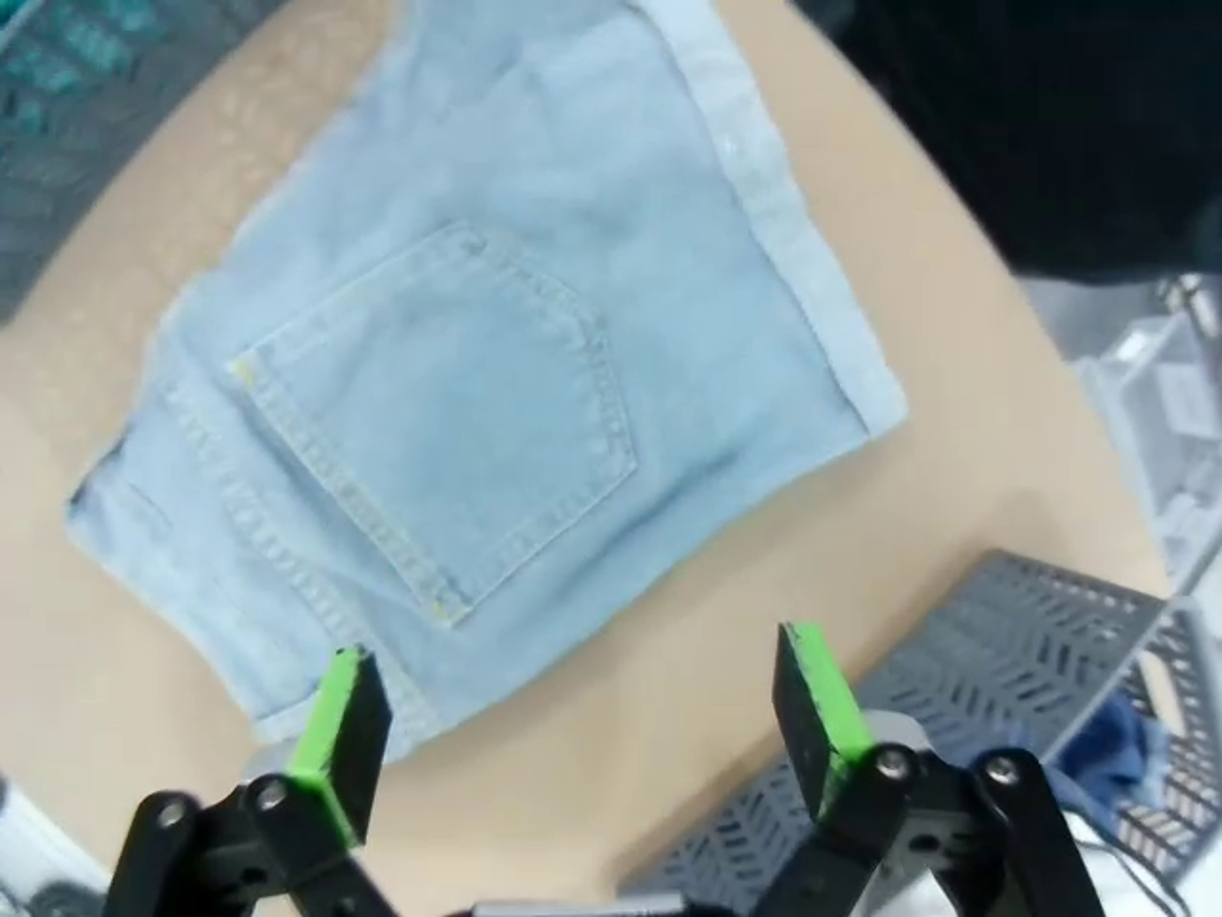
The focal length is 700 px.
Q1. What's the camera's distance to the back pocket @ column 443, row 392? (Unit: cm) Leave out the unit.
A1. 25.3

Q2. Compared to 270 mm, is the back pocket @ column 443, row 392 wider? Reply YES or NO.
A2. NO

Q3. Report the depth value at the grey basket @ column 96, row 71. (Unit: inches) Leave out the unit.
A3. 6.7

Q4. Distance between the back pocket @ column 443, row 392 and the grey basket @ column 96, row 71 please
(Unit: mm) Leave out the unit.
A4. 190

